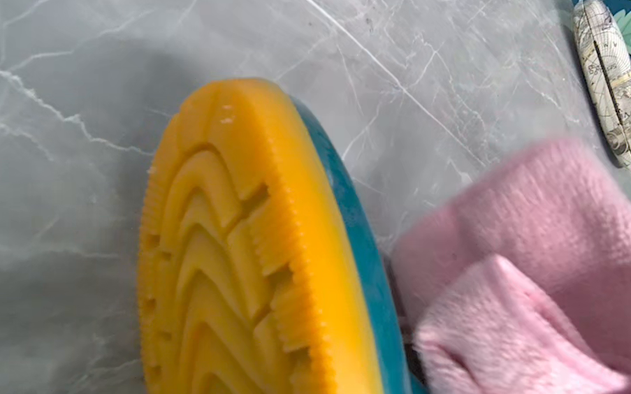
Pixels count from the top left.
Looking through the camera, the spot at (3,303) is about 13 cm away.
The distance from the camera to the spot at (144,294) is 14 cm.
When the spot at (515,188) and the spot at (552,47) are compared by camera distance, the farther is the spot at (552,47).
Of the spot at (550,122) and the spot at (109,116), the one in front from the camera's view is the spot at (109,116).
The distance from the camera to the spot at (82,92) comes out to 15 cm.
